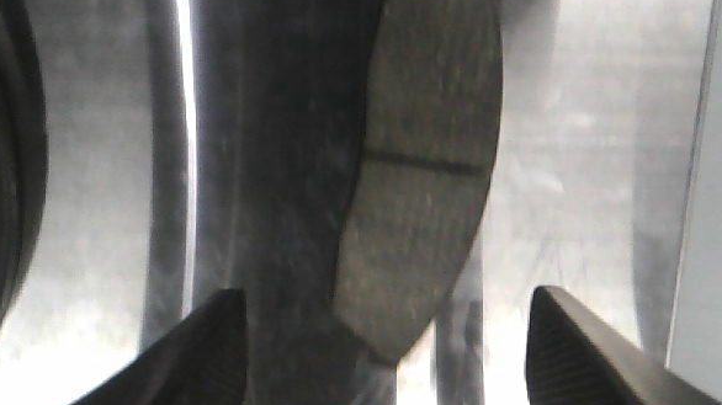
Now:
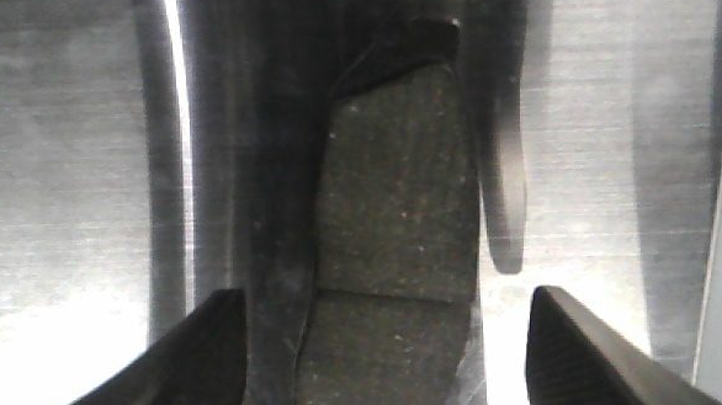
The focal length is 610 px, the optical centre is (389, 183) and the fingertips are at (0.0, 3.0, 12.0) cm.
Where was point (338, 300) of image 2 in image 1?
[380, 163]
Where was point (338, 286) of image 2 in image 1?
[381, 149]
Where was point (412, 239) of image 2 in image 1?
[446, 109]
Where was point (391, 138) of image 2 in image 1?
[434, 15]
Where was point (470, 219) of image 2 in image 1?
[494, 92]
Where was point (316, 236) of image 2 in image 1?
[365, 104]
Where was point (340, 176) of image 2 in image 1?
[390, 49]
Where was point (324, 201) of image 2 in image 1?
[376, 71]
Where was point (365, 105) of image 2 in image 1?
out of view
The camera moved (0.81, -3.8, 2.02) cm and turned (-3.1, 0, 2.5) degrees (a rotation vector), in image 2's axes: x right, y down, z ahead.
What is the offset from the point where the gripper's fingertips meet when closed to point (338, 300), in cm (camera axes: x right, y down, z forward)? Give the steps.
In image 1: (380, 163)
Lens distortion: small
With the camera's turn undone = (380, 163) rotated by (3.1, 0, -2.5) degrees = (378, 130)
Disparity in y = 130 − 300 = -170 px
Pixels from centre = 130 − 183 = -53 px
Depth = (focal length × move down − pixels from centre × move ahead) / disparity = (610 × (-3.8) − (-53) × 2.02) / (-170) = (-2318 − (-107.06)) / (-170) = -2210.94 / (-170) = 13.0 cm
Right of the camera = (x − centre x) × depth / focal length = (338 − 389) × 13.0 / 610 = -1.1 cm
Down from the camera = (y − centre y) × depth / focal length = (300 − 183) × 13.0 / 610 = 2.5 cm
Offset = (right, down, depth) − fingertips = (-1.1, 2.5, 13.0) − (0.0, 3.0, 12.0) = (-1.1, -0.5, 1.0) cm
If I closed now, would that point be between the fingertips? maybe
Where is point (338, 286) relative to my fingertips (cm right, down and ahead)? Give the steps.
In image 1: (381, 149)
Lens distortion: small
With the camera's turn undone = (381, 149) rotated by (3.1, 0, -2.5) degrees = (379, 116)
Disparity in y = 116 − 286 = -170 px
Pixels from centre = 116 − 183 = -67 px
Depth = (focal length × move down − pixels from centre × move ahead) / disparity = (610 × (-3.8) − (-67) × 2.02) / (-170) = (-2318 − (-135.34)) / (-170) = -2182.66 / (-170) = 12.8 cm
Right of the camera = (x − centre x) × depth / focal length = (338 − 389) × 12.8 / 610 = -1.1 cm
Down from the camera = (y − centre y) × depth / focal length = (286 − 183) × 12.8 / 610 = 2.2 cm
Offset = (right, down, depth) − fingertips = (-1.1, 2.2, 12.8) − (0.0, 3.0, 12.0) = (-1.1, -0.8, 0.8) cm
If I closed now, would that point be between the fingertips? maybe
